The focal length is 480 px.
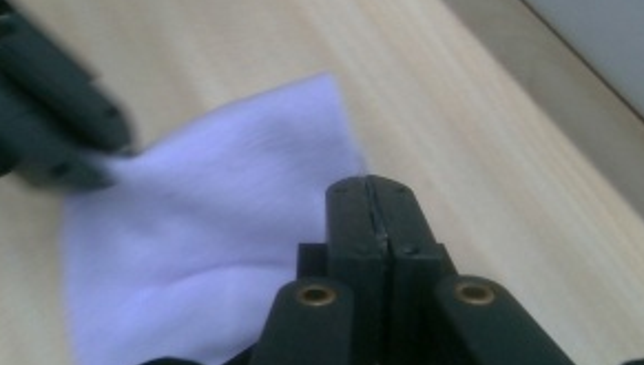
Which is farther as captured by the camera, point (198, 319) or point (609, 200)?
point (609, 200)

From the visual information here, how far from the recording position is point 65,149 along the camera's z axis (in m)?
0.105

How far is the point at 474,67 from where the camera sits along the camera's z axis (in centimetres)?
18.6

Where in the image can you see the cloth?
(195, 240)

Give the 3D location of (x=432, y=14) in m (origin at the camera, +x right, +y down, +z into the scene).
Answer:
(0.045, -0.069, 0.196)

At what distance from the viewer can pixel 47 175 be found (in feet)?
0.335

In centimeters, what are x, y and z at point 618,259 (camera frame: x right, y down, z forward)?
(9.7, 2.5, 15.7)

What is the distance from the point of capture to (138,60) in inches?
6.97

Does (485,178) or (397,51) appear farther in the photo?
(397,51)

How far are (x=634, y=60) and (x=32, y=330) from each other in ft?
0.697

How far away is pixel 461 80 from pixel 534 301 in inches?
3.30

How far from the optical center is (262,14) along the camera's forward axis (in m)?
0.190

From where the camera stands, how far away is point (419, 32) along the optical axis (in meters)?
0.191

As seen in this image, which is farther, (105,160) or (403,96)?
(403,96)

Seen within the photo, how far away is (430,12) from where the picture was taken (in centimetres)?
19.6

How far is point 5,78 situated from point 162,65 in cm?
8.1

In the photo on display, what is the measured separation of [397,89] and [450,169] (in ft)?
0.119

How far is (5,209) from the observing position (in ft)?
0.495
